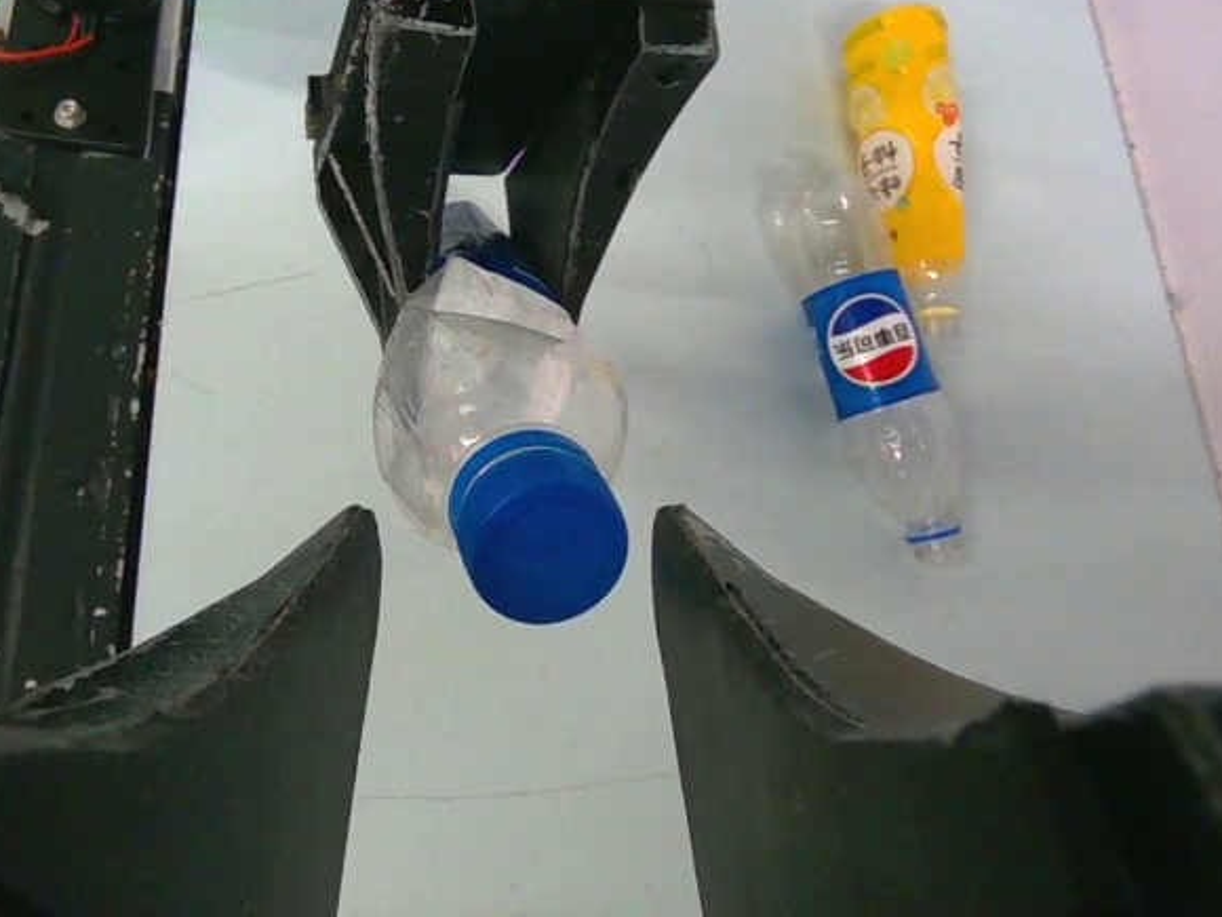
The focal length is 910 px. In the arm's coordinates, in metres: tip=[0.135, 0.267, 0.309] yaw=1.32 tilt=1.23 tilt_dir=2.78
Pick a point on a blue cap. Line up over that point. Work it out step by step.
Blue cap: at (538, 521)
Spot straight below the gripper: (508, 524)
Error right in the image ≈ 0.005 m
Error up in the image ≈ 0.000 m
Image right, in the arm's axes = (cos(yaw), sin(yaw)) = (cos(1.32), sin(1.32)) = (0.248, 0.969)
Image up, in the arm's axes = (-sin(yaw), cos(yaw)) = (-0.969, 0.248)
Move = error right * image right + error up * image up = 0.005 * (0.248, 0.969) + 0.000 * (-0.969, 0.248) = (0.001, 0.005) m
Goal = tip + move = (0.135, 0.267) + (0.001, 0.005) = (0.136, 0.272) m
Distance to move = sqrt(0.001^2 + 0.005^2) = 0.005 m
Already lined up (within 0.02 m)? 0.005 < 0.02, so yes
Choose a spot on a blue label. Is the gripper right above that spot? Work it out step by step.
Blue label: at (860, 310)
Spot straight below the gripper: (508, 524)
Error right in the image ≈ 0.283 m
Error up in the image ≈ 0.189 m
Image right, in the arm's axes = (cos(yaw), sin(yaw)) = (cos(1.32), sin(1.32)) = (0.248, 0.969)
Image up, in the arm's axes = (-sin(yaw), cos(yaw)) = (-0.969, 0.248)
Move = error right * image right + error up * image up = 0.283 * (0.248, 0.969) + 0.189 * (-0.969, 0.248) = (-0.113, 0.321) m
Goal = tip + move = (0.135, 0.267) + (-0.113, 0.321) = (0.022, 0.588) m
Distance to move = sqrt((-0.113)^2 + 0.321^2) = 0.340 m
Lined up (within 0.02 m)? 0.340 >= 0.02, so no
